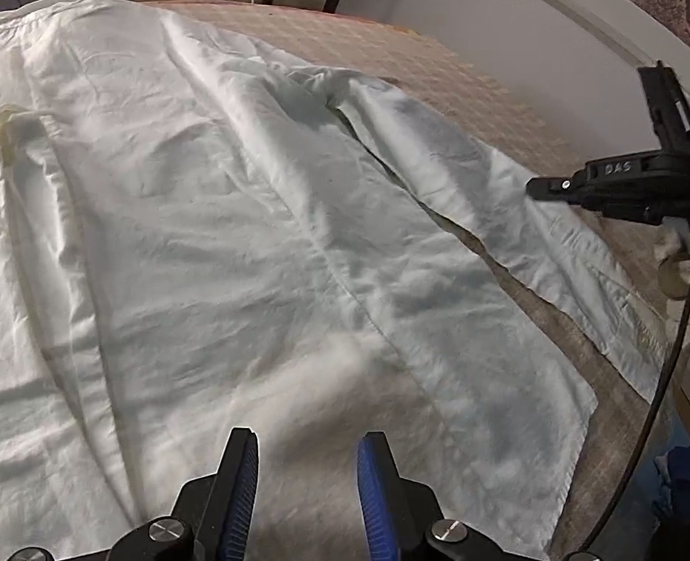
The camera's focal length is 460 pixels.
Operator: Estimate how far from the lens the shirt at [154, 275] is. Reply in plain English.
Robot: The depth of the shirt at [154, 275] is 202 millimetres.
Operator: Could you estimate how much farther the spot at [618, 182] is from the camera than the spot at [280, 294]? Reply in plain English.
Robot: Measured from the camera, the spot at [618, 182] sits behind the spot at [280, 294] by 45 millimetres.
